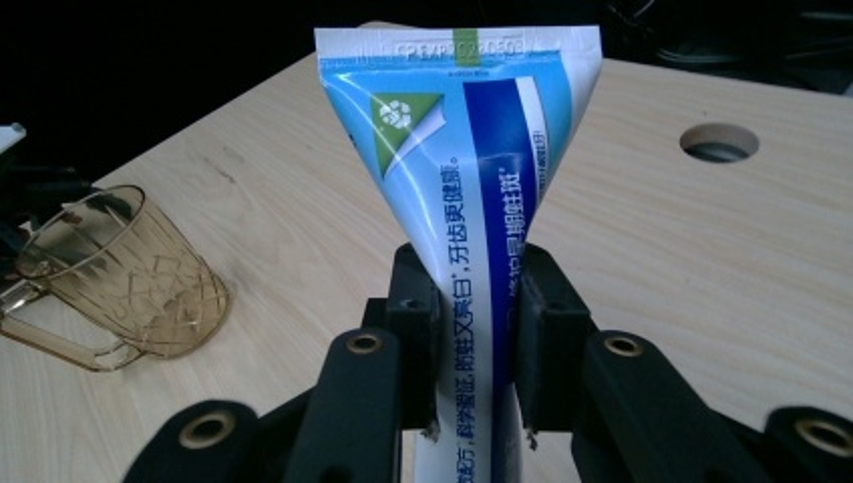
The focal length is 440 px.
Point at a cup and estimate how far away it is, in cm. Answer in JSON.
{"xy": [107, 258], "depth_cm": 24.3}
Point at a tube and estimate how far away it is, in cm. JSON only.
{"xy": [459, 101], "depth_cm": 8.4}
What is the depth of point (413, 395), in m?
0.08
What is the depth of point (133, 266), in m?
0.26
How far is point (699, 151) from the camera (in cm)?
33.2
